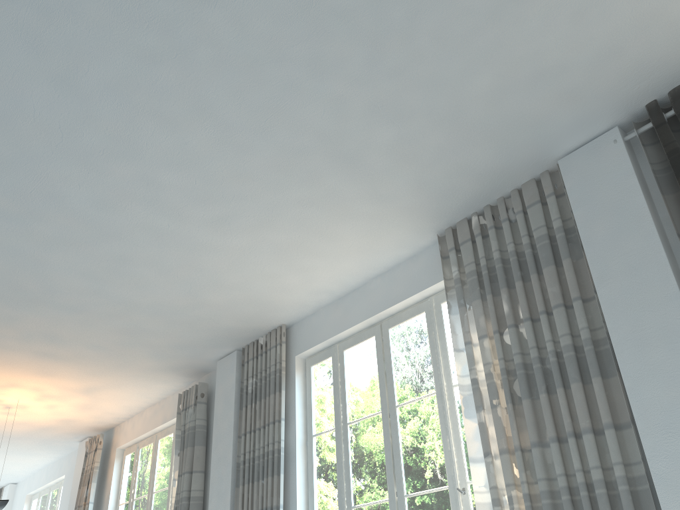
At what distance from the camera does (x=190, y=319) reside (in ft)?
17.0

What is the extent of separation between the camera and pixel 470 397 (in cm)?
357

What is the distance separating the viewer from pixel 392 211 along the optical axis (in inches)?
153

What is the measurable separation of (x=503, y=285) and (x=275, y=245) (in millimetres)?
1601

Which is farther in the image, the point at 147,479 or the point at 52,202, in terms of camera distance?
the point at 147,479

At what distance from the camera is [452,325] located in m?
3.82

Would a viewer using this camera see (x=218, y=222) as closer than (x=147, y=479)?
Yes

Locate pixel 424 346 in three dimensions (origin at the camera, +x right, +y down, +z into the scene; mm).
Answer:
(602, 601, 4187)

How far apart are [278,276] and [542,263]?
2.03 metres

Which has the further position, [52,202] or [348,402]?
[348,402]

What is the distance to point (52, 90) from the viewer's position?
2863mm

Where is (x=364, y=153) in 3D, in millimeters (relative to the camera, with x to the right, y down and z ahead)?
(143, -626, 3371)

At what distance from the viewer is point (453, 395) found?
12.6 feet

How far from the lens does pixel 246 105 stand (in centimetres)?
301

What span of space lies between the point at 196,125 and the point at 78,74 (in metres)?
0.60

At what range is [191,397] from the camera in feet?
20.1

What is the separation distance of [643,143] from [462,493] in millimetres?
2246

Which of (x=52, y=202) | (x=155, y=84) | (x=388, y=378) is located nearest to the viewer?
(x=155, y=84)

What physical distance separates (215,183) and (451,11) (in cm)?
169

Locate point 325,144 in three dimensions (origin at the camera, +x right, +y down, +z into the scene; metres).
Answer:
(-0.08, -0.66, 3.29)

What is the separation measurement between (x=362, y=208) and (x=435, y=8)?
150cm

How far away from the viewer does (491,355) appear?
3.50m

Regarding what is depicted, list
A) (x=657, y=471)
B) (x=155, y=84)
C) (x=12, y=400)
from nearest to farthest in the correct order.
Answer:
(x=657, y=471)
(x=155, y=84)
(x=12, y=400)
